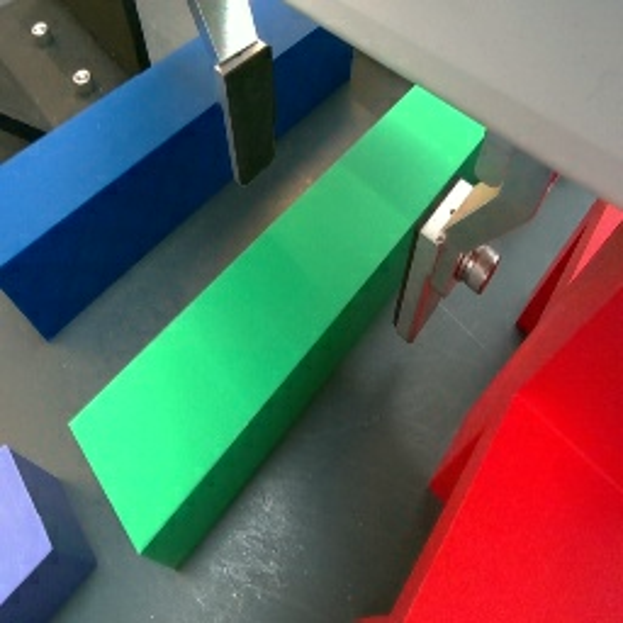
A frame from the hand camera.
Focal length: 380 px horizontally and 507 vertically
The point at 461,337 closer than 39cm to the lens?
Yes
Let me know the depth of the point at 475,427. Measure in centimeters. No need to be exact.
Its depth is about 11cm.
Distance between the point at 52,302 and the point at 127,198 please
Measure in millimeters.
Just about 43mm.
